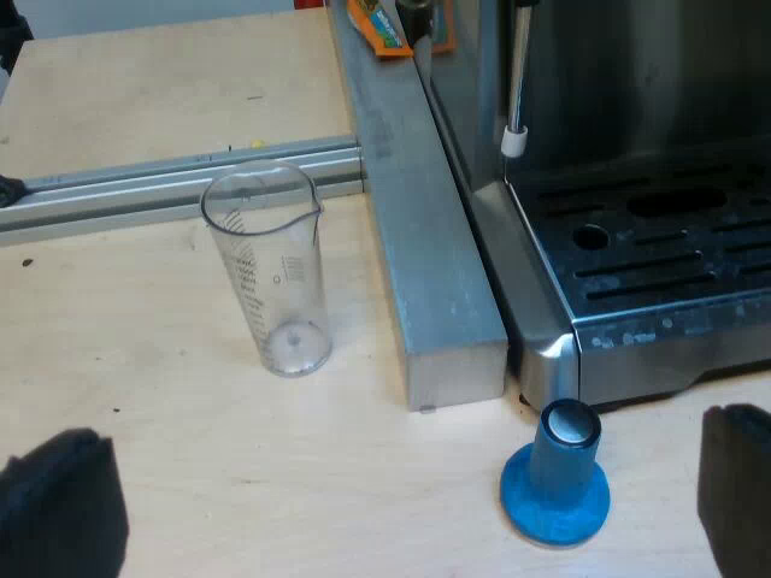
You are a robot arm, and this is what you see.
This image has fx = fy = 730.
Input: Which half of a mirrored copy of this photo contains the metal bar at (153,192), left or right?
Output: right
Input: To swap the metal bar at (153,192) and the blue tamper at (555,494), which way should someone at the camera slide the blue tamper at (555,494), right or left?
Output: left
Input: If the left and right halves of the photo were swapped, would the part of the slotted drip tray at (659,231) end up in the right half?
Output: no
